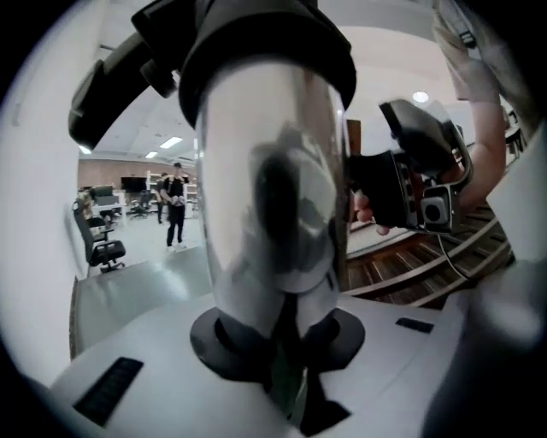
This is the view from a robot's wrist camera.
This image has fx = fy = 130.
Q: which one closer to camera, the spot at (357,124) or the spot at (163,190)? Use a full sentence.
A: Between the spot at (357,124) and the spot at (163,190), the one closer to the camera is the spot at (357,124).
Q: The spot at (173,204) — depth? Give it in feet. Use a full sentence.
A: From where the picture was taken, the spot at (173,204) is about 7.1 feet away.
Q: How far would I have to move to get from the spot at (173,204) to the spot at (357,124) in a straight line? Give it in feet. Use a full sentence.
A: The segment joining the spot at (173,204) and the spot at (357,124) has a length of 9.4 feet.
